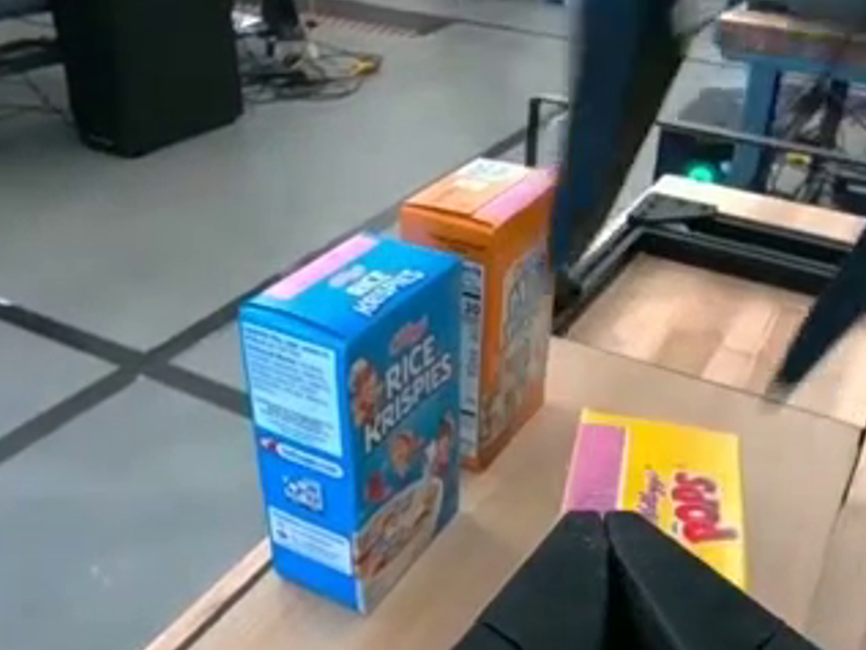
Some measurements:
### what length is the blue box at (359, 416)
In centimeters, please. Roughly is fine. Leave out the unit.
14

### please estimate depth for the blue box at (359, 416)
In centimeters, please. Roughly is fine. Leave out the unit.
28

